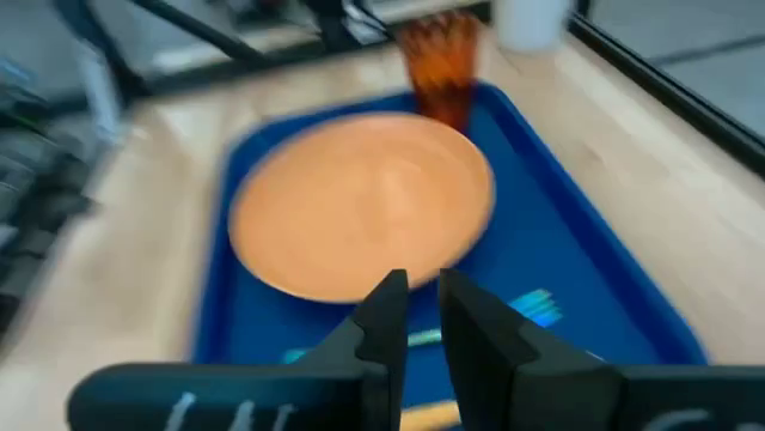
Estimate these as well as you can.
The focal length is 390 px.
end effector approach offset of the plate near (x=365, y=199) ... 28.2 centimeters
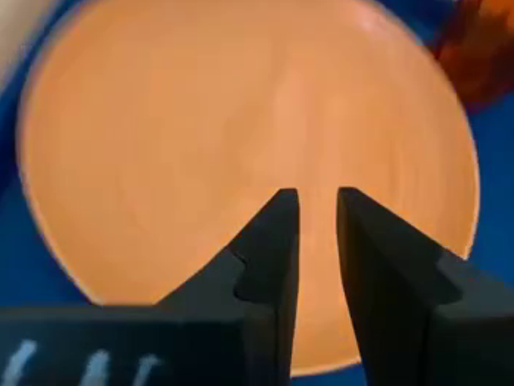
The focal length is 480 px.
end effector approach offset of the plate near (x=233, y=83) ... 18.8 centimeters
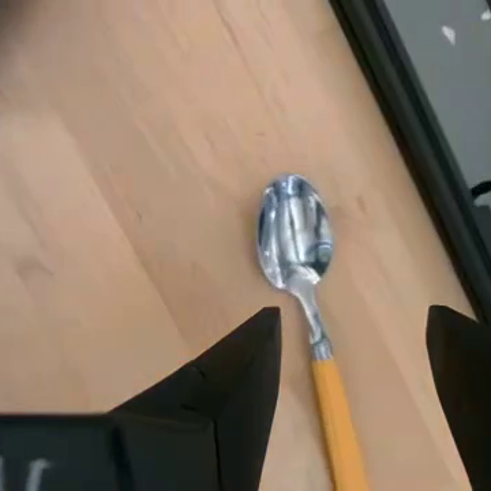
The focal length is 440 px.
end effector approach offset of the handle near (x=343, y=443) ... 8.4 centimeters
